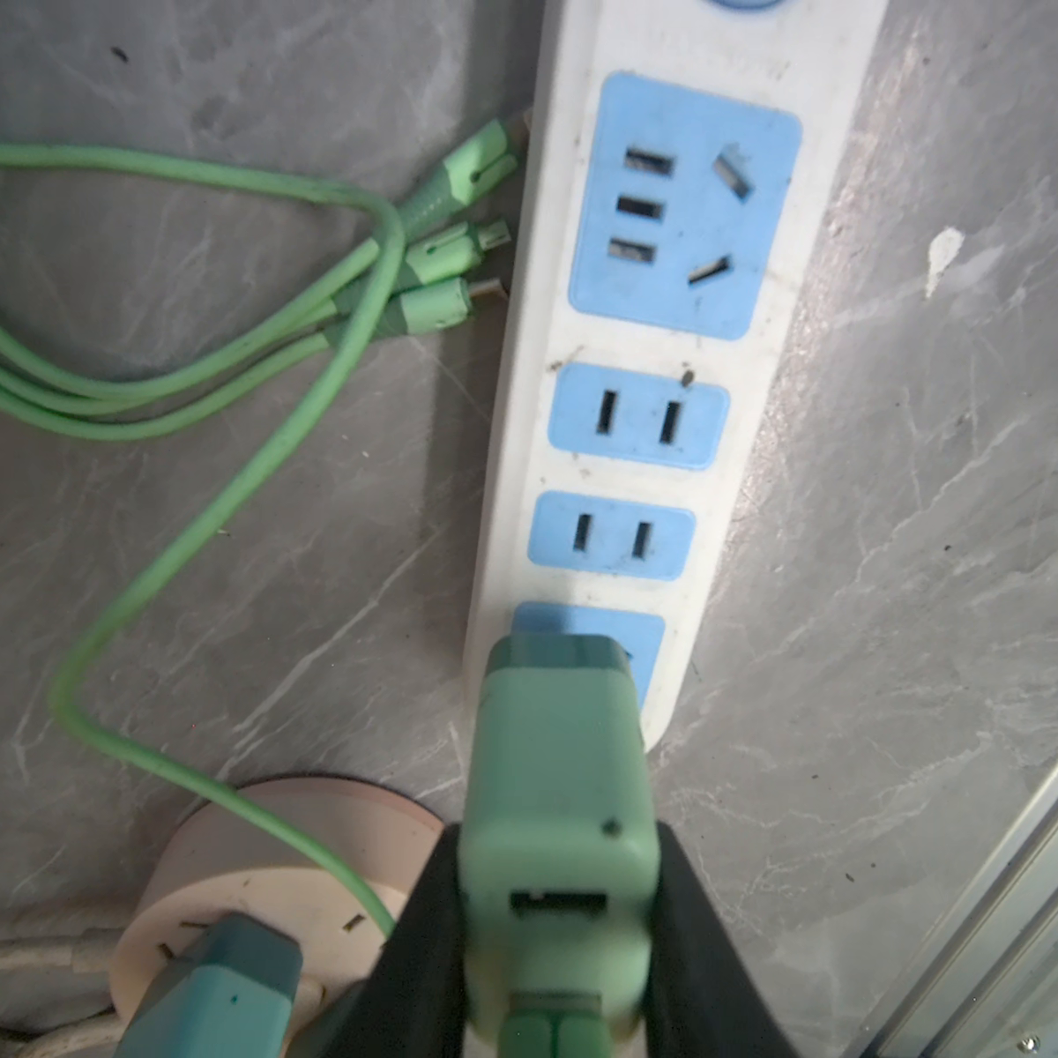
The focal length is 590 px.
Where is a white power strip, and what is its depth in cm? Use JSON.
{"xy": [693, 112], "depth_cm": 9.5}
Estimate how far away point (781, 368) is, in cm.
14.2
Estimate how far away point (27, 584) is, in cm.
14.8
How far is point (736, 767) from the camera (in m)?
0.192
